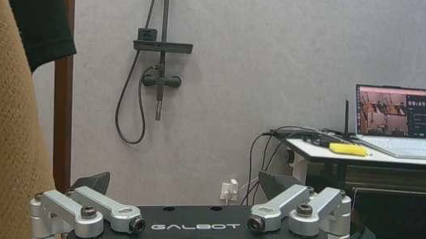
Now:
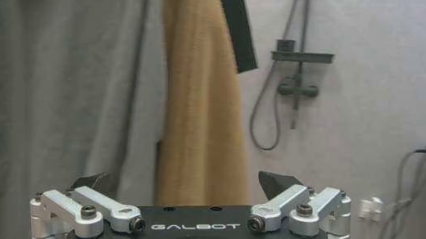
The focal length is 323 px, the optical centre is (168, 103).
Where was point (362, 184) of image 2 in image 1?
[221, 168]
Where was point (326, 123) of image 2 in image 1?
[188, 112]
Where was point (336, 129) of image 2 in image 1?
[197, 118]
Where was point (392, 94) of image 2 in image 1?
[243, 83]
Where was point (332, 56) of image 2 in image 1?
[192, 47]
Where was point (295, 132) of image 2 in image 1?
[160, 123]
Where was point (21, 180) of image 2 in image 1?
out of view
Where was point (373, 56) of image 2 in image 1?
[227, 48]
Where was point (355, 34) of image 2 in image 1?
[212, 26]
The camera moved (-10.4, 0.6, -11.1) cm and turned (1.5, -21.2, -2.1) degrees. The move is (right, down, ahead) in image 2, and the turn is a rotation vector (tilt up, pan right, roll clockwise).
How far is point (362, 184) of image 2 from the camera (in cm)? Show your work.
Match in image 1: (221, 168)
Lens distortion: small
Without the rotation = (221, 168) rotated by (-1.5, 21.2, 2.1) degrees = (356, 192)
Parallax in y = 192 - 184 = 8 px, too small to triangulate
Depth by eye: about 156.6 cm
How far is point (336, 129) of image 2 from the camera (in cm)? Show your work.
Match in image 1: (197, 118)
Lens distortion: small
Without the rotation = (197, 118) rotated by (-1.5, 21.2, 2.1) degrees = (327, 132)
Parallax in x = 327 - 336 = -9 px, too small to triangulate
Depth by eye: about 159.3 cm
